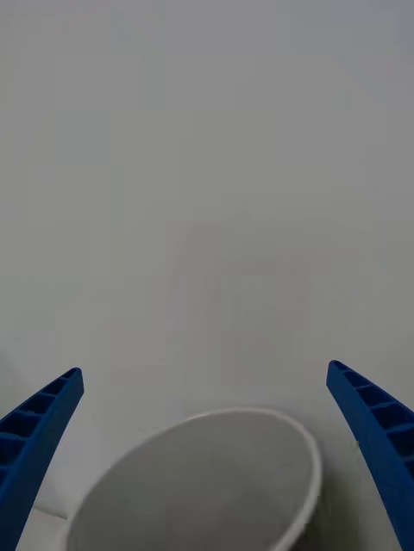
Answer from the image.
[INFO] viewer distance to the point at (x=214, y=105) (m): 0.29
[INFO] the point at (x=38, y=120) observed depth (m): 0.39
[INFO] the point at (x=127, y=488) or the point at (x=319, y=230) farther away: point at (x=127, y=488)
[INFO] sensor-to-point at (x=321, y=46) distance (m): 0.24
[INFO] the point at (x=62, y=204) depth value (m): 0.42
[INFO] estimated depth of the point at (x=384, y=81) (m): 0.22
